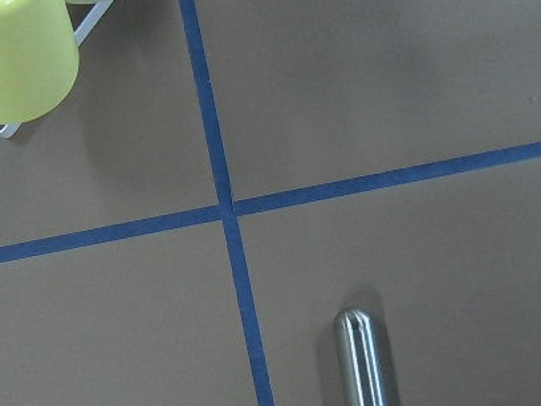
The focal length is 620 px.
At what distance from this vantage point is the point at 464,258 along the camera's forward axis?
395 millimetres

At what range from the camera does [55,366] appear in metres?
0.370

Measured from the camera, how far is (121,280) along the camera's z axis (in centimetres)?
37.9

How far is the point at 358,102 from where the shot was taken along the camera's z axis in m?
0.403

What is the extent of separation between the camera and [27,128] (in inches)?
15.22

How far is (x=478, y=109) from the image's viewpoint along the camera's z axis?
0.408 m

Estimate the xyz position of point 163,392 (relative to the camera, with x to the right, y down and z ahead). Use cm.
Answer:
(-6.6, 11.7, 37.2)

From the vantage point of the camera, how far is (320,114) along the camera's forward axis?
1.313ft

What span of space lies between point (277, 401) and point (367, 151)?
0.167 meters

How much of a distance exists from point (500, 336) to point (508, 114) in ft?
0.462

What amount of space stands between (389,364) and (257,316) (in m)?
0.087

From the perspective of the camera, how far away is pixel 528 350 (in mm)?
391

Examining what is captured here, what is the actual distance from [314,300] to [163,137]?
0.140 meters

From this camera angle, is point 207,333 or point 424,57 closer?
point 207,333

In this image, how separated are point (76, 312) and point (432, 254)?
0.227 m

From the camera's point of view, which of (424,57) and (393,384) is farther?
(424,57)

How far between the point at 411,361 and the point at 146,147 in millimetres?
214

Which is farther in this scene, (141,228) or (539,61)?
(539,61)

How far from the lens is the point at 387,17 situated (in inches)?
16.17

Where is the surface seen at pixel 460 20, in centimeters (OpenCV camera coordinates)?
(12.2, -11.6, 41.4)

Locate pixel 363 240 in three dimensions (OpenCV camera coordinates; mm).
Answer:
(59, 24, 392)
